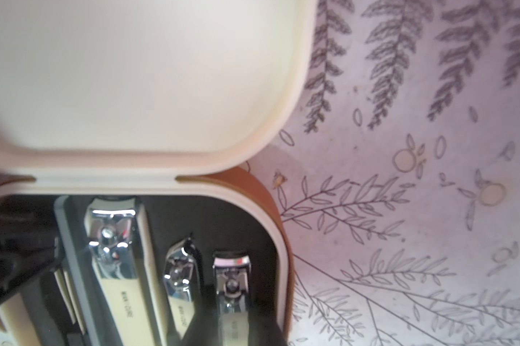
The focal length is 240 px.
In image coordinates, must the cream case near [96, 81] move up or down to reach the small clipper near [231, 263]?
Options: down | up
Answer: down
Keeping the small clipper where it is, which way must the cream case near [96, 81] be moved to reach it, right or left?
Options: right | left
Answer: right
